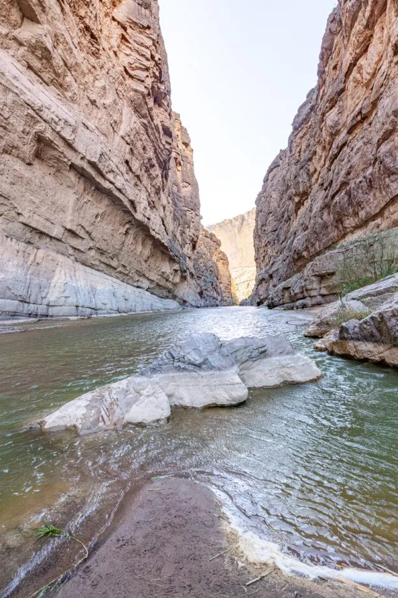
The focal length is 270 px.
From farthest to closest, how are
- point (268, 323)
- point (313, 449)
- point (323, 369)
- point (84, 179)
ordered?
1. point (84, 179)
2. point (268, 323)
3. point (323, 369)
4. point (313, 449)

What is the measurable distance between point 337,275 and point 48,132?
1709 centimetres

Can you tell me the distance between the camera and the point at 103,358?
18.4 ft

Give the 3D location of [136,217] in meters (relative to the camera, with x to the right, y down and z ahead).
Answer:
(-4.57, -6.07, 19.49)

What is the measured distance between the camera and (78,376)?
4.46 m

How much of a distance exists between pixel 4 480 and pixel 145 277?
2204 centimetres

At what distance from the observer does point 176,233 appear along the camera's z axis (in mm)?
32521

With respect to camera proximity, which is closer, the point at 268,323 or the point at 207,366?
the point at 207,366

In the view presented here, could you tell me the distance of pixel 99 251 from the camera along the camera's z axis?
17.3m

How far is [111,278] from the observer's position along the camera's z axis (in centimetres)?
1754

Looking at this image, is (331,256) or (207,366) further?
(331,256)

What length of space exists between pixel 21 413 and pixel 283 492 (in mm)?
2876

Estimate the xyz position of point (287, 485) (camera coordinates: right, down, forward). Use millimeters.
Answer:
(624, 1304, 1916)

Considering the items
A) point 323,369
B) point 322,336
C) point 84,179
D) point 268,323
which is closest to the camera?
point 323,369

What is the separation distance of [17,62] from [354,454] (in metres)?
17.7

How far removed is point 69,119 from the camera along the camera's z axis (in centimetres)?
1339

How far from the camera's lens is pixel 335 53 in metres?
20.4

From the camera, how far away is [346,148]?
17500 millimetres

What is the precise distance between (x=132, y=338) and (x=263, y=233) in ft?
127

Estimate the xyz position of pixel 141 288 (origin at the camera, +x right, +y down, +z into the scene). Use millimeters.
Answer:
(-4879, -982, 22645)

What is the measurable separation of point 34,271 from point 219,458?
1230 centimetres

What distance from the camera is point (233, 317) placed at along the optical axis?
1695 cm
